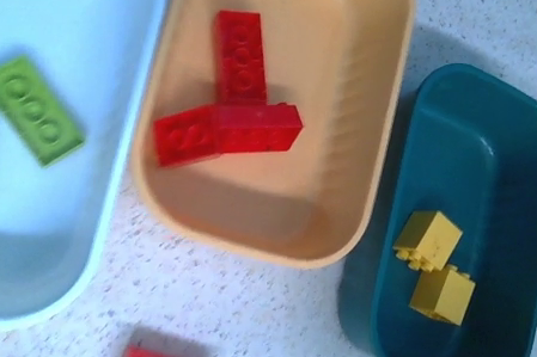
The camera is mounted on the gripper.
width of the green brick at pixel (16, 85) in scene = 3.1cm.
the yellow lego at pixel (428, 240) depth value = 37.4cm.
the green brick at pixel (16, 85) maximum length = 6.5cm.
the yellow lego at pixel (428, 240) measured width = 4.2cm.
